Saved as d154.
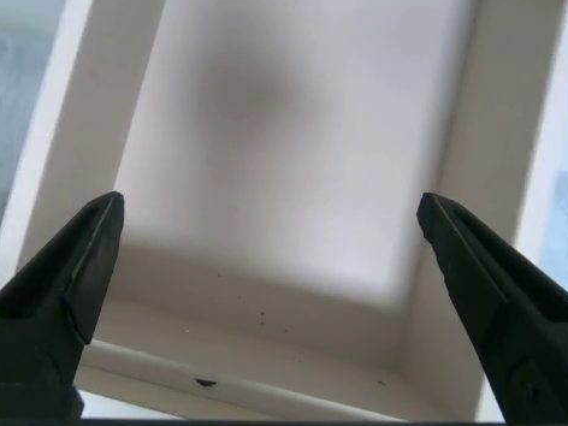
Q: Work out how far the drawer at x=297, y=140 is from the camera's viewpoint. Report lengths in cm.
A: I'd say 42.3 centimetres.
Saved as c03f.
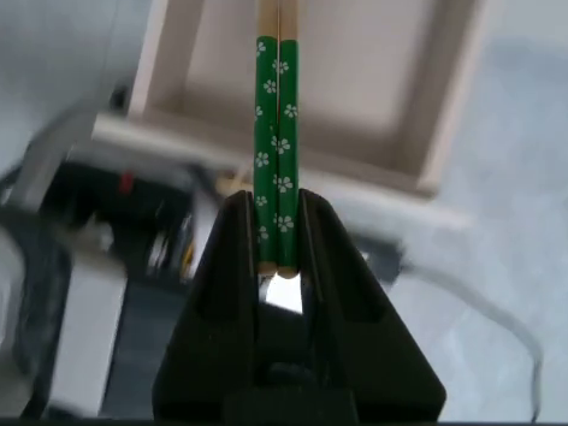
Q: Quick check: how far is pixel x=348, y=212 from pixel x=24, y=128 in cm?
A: I'd say 85.1 centimetres.
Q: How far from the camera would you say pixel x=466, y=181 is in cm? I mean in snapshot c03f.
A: I'd estimate 96.4 centimetres.
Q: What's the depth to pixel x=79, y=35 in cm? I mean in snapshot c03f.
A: 92.0 centimetres, roughly.
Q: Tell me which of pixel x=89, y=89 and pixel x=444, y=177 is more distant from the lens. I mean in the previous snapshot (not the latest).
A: Pixel x=444, y=177 lies farther out.
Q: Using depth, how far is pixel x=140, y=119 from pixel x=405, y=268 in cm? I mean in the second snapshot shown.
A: Approximately 74.3 centimetres.
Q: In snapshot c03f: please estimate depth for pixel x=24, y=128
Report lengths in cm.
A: The camera is 96.2 centimetres from pixel x=24, y=128.
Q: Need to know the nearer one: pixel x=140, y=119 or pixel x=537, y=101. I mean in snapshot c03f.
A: Pixel x=140, y=119 sits closer.
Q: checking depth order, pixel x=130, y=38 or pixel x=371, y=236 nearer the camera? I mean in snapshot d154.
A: Closer: pixel x=130, y=38
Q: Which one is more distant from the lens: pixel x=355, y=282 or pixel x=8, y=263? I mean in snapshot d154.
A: Probably pixel x=355, y=282.
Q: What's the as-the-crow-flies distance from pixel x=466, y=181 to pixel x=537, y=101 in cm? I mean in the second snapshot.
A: Close to 22.8 centimetres.
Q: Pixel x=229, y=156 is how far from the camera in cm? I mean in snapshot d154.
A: The depth is 41.7 centimetres.
